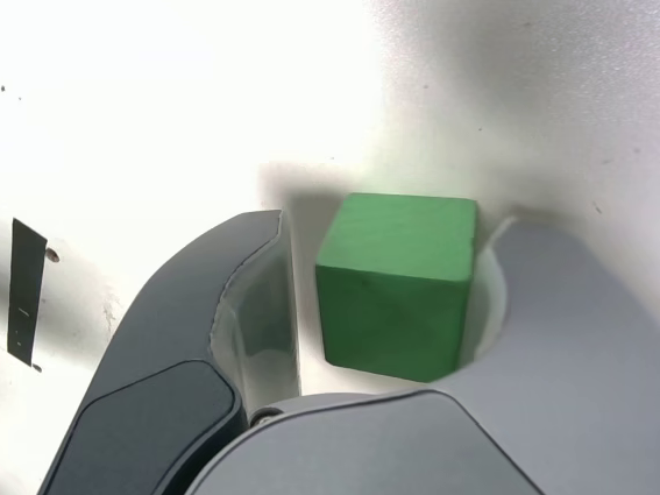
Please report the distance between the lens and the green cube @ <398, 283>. The depth is 11.1 centimetres.
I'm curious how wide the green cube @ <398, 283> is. About 3.7 centimetres.
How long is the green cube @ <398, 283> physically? Maybe 5.4 centimetres.
